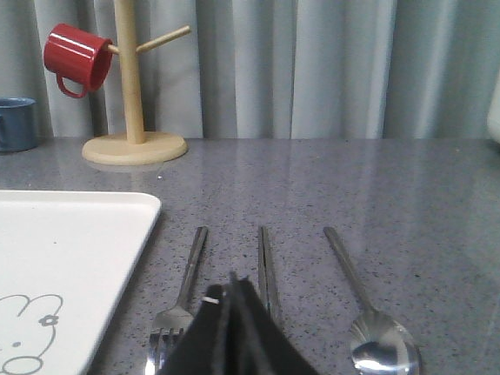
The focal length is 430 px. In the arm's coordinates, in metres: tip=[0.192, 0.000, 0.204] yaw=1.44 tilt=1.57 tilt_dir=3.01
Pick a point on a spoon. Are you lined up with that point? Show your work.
Spoon: at (383, 348)
Going straight down, the gripper lands: below the picture
Offset right in the picture: about 0.078 m
Offset up in the picture: about 0.097 m
Picture right, in the arm's axes = (cos(yaw), sin(yaw)) = (cos(1.44), sin(1.44)) = (0.130, 0.991)
Picture up, in the arm's axes = (-sin(yaw), cos(yaw)) = (-0.991, 0.130)
Move = offset right * picture right + offset up * picture up = 0.078 * (0.130, 0.991) + 0.097 * (-0.991, 0.130) = (-0.086, 0.090) m
Target = tip + move = (0.192, 0.000) + (-0.086, 0.090) = (0.106, 0.090) m
Distance to move = sqrt((-0.086)^2 + 0.090^2) = 0.124 m
Lined up (within 0.02 m)? 0.124 >= 0.02, so no
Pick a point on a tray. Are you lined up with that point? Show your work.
Tray: at (41, 261)
Going straight down, the gripper lands: below the picture
Offset right in the picture: about -0.151 m
Offset up in the picture: about 0.195 m
Picture right, in the arm's axes = (cos(yaw), sin(yaw)) = (cos(1.44), sin(1.44)) = (0.130, 0.991)
Picture up, in the arm's axes = (-sin(yaw), cos(yaw)) = (-0.991, 0.130)
Move = offset right * picture right + offset up * picture up = -0.151 * (0.130, 0.991) + 0.195 * (-0.991, 0.130) = (-0.213, -0.124) m
Target = tip + move = (0.192, 0.000) + (-0.213, -0.124) = (-0.021, -0.124) m
Distance to move = sqrt((-0.213)^2 + (-0.124)^2) = 0.246 m
Lined up (within 0.02 m)? 0.246 >= 0.02, so no
